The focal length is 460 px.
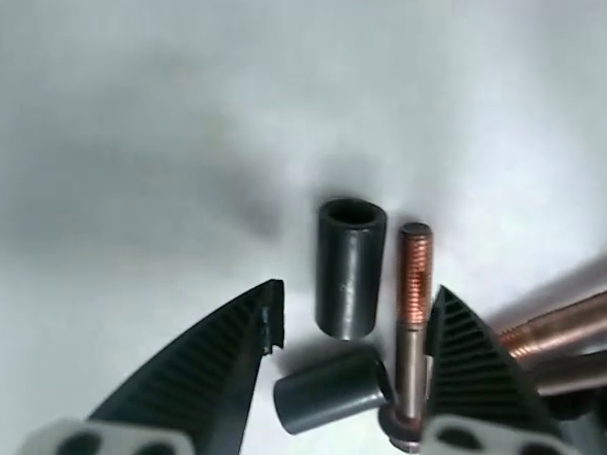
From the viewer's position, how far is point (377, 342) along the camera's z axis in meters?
0.149

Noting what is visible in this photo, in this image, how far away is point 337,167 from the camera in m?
0.123

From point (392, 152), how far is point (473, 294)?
0.171 ft

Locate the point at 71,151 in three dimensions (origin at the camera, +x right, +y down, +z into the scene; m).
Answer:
(-0.061, -0.020, 0.125)

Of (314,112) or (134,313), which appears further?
(134,313)

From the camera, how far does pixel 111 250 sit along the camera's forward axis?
0.454 ft

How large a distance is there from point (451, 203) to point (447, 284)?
0.027 meters

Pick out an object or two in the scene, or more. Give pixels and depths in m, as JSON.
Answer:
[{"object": "copper bolt", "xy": [415, 313], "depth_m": 0.134}]

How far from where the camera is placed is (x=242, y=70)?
11.3cm

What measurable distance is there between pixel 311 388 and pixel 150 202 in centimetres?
7.3

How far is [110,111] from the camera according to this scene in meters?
0.119

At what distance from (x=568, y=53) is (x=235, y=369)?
0.341 ft

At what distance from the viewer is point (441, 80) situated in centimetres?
11.1

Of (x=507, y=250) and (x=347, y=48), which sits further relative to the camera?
(x=507, y=250)

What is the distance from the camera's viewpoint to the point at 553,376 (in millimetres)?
140

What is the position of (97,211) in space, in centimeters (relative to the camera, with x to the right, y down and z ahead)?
(-5.8, -0.4, 13.2)

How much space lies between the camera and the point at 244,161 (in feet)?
0.405
